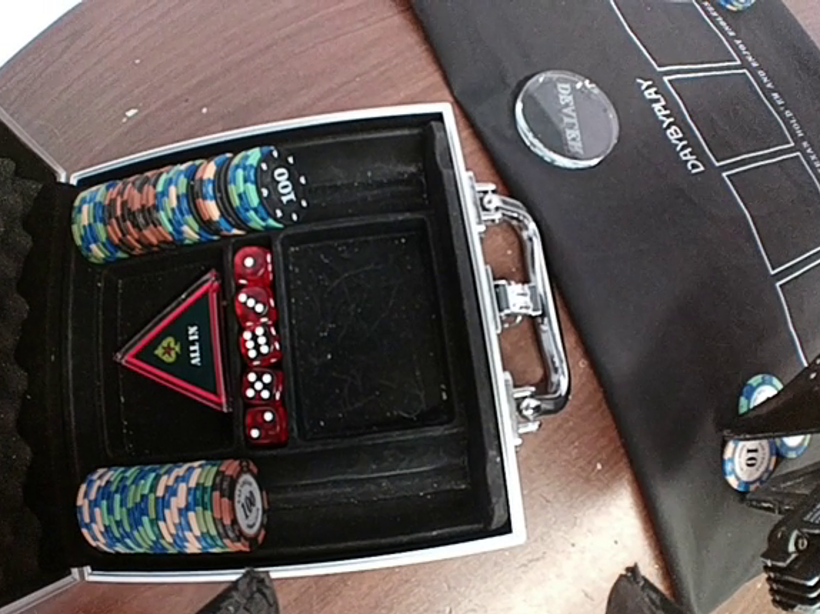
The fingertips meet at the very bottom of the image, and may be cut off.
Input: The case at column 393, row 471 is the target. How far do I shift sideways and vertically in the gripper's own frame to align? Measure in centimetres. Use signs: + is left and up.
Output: (2.3, -5.0)
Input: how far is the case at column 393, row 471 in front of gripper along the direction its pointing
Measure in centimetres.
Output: 10.7
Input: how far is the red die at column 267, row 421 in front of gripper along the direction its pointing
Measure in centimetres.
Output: 10.3
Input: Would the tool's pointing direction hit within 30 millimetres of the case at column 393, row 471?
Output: no
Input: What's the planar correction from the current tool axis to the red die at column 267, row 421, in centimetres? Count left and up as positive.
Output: (7.6, -2.2)
